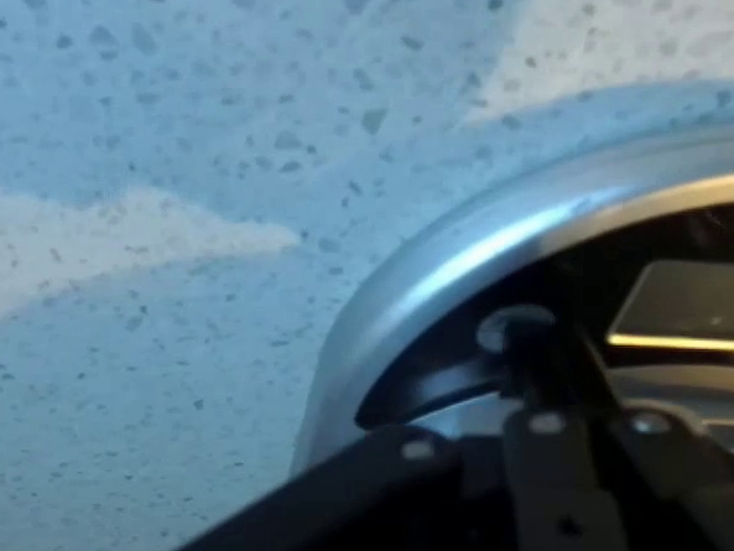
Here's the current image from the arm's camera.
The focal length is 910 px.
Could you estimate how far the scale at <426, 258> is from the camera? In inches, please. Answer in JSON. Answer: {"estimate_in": 6.5}
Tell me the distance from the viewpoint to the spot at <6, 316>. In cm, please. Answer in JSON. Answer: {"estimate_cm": 18.9}
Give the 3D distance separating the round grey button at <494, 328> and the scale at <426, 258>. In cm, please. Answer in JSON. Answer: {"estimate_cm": 1.9}
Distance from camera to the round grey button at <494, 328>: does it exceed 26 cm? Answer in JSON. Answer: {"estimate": false}
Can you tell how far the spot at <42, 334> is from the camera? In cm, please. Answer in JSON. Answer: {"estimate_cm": 19.6}
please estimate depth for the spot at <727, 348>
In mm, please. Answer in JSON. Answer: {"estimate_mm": 182}
